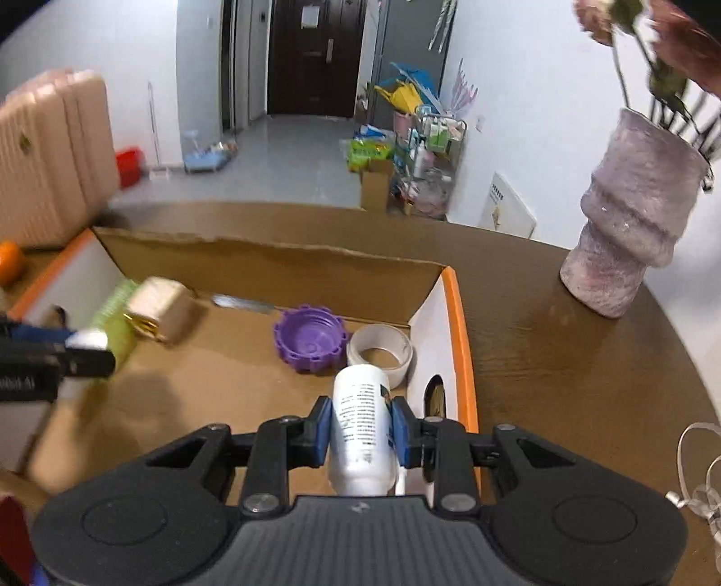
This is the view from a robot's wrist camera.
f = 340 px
| farther of the point at 362,268 and the white printed bottle located at 361,424 | the point at 362,268 |
| nearer the camera, the point at 283,69 or the point at 141,83 | the point at 141,83 |
| the point at 443,219 distance from lens | 1894 mm |
| measured depth of the point at 571,93 | 625 mm |
| estimated depth of the point at 303,58 | 3193 mm |
